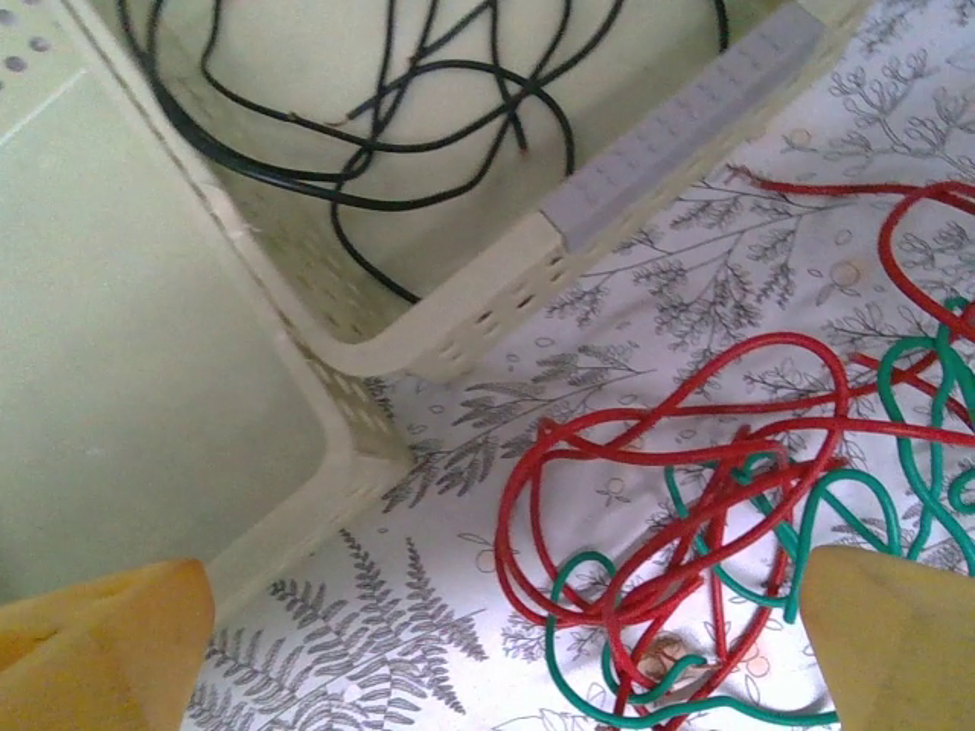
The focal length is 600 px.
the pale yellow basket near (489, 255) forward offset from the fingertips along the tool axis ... 7.1 centimetres
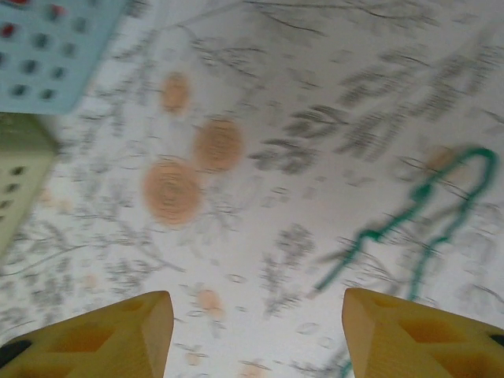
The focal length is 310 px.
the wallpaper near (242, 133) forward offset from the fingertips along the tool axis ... 8.5 centimetres
